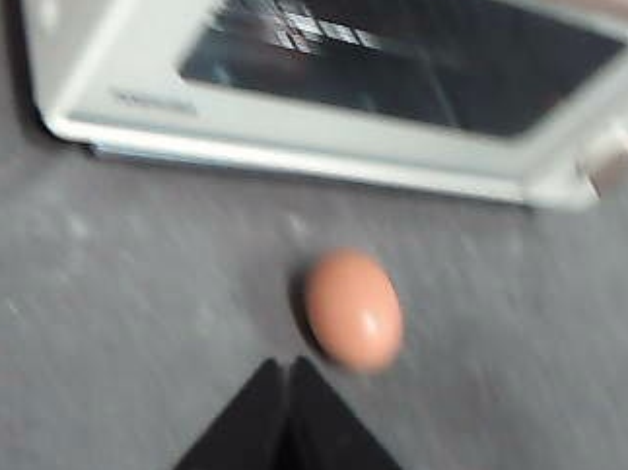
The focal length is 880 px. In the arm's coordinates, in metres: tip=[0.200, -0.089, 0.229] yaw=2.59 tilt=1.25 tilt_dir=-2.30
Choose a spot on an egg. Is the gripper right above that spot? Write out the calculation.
Egg: pixel (352, 311)
Going straight down, the gripper lands: below the image
Error right in the image ≈ 0.128 m
Error up in the image ≈ 0.190 m
Image right, in the arm's axes = (cos(yaw), sin(yaw)) = (cos(2.59), sin(2.59)) = (-0.852, 0.524)
Image up, in the arm's axes = (-sin(yaw), cos(yaw)) = (-0.524, -0.852)
Move = error right × image right + error up × image up = 0.128 × (-0.852, 0.524) + 0.190 × (-0.524, -0.852) = (-0.209, -0.095) m
Goal = tip + move = (0.200, -0.089) + (-0.209, -0.095) = (-0.009, -0.184) m
Distance to move = √((-0.209)² + (-0.095)²) = 0.230 m
Lined up (within 0.02 m)? 0.230 ≥ 0.02, so no
